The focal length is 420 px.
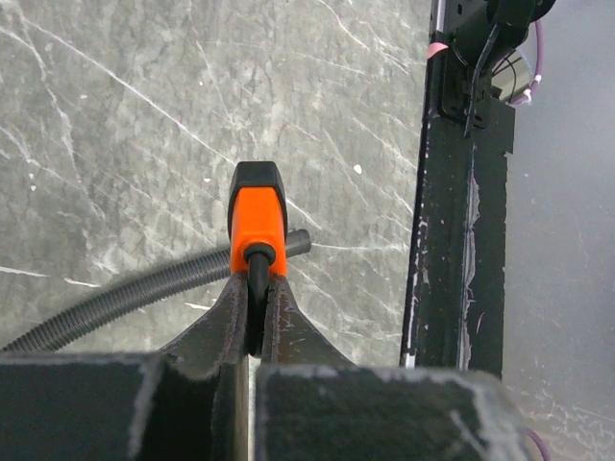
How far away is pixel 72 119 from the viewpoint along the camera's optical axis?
35.1 centimetres

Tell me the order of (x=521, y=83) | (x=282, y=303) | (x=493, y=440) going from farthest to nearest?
(x=521, y=83), (x=282, y=303), (x=493, y=440)

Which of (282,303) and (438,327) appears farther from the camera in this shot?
(438,327)

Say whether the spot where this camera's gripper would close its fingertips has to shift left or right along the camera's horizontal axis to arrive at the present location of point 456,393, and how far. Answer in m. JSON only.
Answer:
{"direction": "right", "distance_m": 0.027}

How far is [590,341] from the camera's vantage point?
51.5cm

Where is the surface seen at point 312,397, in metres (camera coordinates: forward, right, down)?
(0.032, 0.000, 0.013)

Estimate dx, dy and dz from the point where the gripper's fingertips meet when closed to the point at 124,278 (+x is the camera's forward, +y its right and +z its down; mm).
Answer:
(193, -140, 22)

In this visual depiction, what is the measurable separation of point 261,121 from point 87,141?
6.45 inches

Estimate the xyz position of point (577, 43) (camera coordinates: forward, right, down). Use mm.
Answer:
(628, 393, -273)

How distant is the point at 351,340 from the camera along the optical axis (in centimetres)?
40.5

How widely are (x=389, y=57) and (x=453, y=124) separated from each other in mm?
110

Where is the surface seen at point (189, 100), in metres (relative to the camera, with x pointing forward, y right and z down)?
(0.395, -0.114, -0.126)

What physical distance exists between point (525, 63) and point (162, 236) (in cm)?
51.2

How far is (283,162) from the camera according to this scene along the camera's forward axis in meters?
0.42

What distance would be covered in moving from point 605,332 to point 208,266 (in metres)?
0.49

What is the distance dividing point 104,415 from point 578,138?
0.69 m

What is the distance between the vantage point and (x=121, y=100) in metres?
0.37

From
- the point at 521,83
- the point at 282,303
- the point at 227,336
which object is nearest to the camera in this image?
the point at 227,336

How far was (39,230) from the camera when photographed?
32.4cm

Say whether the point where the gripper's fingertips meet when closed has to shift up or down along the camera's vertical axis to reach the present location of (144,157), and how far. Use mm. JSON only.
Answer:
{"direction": "up", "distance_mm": 84}

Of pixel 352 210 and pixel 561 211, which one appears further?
pixel 561 211

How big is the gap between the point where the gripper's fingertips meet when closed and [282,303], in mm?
40

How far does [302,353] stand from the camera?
0.08m

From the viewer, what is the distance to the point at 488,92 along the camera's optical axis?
0.53 meters

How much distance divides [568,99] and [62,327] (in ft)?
2.20

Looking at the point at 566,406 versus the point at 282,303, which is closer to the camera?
the point at 282,303

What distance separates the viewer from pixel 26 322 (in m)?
0.31
